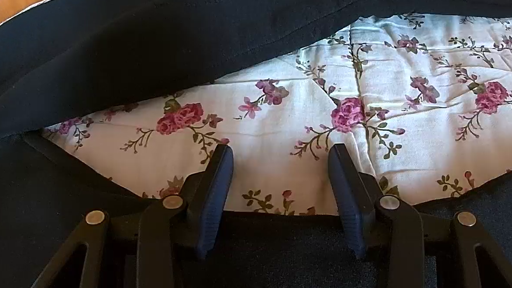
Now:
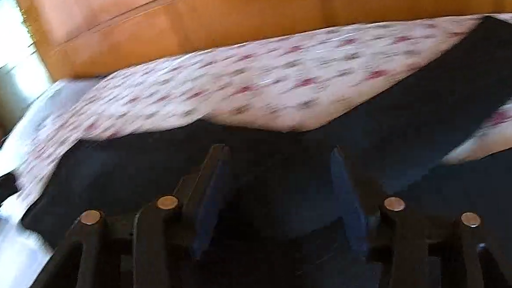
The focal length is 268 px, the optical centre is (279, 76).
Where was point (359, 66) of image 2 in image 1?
out of view
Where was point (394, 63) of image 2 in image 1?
out of view
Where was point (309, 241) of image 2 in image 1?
moved
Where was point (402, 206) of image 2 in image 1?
on the gripper
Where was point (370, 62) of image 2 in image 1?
out of view
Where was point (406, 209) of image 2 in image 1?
on the gripper
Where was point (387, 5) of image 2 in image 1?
out of view
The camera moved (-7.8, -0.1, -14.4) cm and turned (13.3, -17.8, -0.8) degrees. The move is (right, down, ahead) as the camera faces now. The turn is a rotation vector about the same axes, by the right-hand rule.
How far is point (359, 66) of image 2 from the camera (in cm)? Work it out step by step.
Same point in image 1: out of view, so can't triangulate
Estimated depth ≈ 38.7 cm
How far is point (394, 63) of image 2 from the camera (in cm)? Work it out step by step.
Same point in image 1: out of view, so can't triangulate
Estimated depth ≈ 36.7 cm
